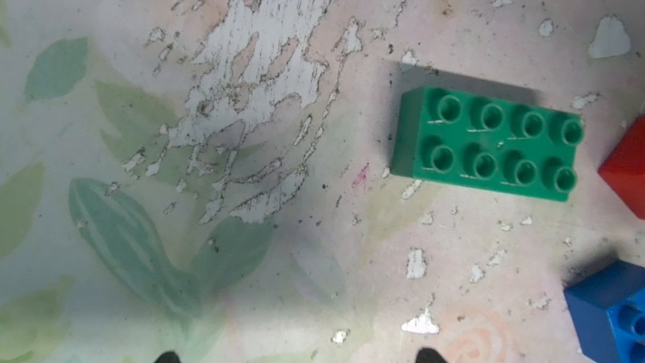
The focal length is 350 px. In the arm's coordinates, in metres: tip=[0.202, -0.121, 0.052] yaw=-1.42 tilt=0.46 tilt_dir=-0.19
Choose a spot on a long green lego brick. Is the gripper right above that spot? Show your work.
Long green lego brick: pixel (480, 142)
Going straight down, the gripper lands at: (280, 290)
Gap right in the image: about 0.069 m
Gap up in the image: about 0.054 m
Image right, in the arm's axes = (cos(yaw), sin(yaw)) = (cos(-1.42), sin(-1.42)) = (0.150, -0.989)
Image up, in the arm's axes = (-sin(yaw), cos(yaw)) = (0.989, 0.150)
Move = gap right * image right + gap up * image up = 0.069 * (0.150, -0.989) + 0.054 * (0.989, 0.150) = (0.064, -0.060) m
New position = tip + move = (0.202, -0.121) + (0.064, -0.060) = (0.266, -0.181) m
Distance to move = sqrt(0.064^2 + (-0.060)^2) = 0.088 m
Lined up (within 0.02 m)? 0.088 >= 0.02, so no
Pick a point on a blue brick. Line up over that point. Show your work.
Blue brick: pixel (625, 304)
Going straight down, the gripper lands at: (280, 290)
Gap right in the image: about 0.134 m
Gap up in the image: about -0.005 m
Image right, in the arm's axes = (cos(yaw), sin(yaw)) = (cos(-1.42), sin(-1.42)) = (0.150, -0.989)
Image up, in the arm's axes = (-sin(yaw), cos(yaw)) = (0.989, 0.150)
Move = gap right * image right + gap up * image up = 0.134 * (0.150, -0.989) + (-0.005) * (0.989, 0.150) = (0.015, -0.133) m
New position = tip + move = (0.202, -0.121) + (0.015, -0.133) = (0.217, -0.254) m
Distance to move = sqrt(0.015^2 + (-0.133)^2) = 0.134 m
Lined up to begin with (within 0.02 m)? 0.134 >= 0.02, so no
